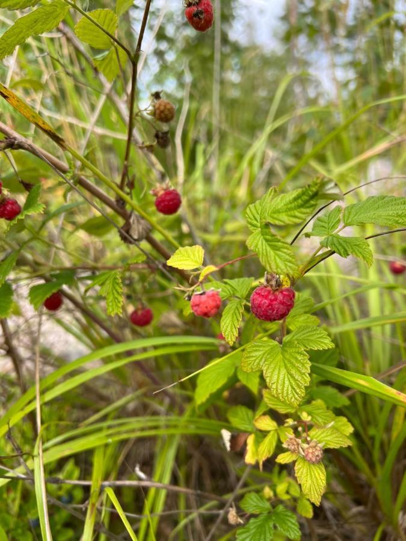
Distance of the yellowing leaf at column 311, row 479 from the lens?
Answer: roughly 0.168 metres
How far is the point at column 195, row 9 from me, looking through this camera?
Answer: roughly 0.174 metres
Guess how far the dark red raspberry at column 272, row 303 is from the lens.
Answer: roughly 0.158 metres
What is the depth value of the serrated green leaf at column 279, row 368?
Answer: roughly 0.164 metres
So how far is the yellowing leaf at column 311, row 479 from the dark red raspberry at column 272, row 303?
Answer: roughly 0.066 metres
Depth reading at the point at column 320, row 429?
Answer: roughly 0.180 metres
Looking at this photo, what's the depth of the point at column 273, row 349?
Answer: roughly 0.170 metres
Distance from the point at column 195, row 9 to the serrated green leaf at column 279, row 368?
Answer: roughly 0.133 metres
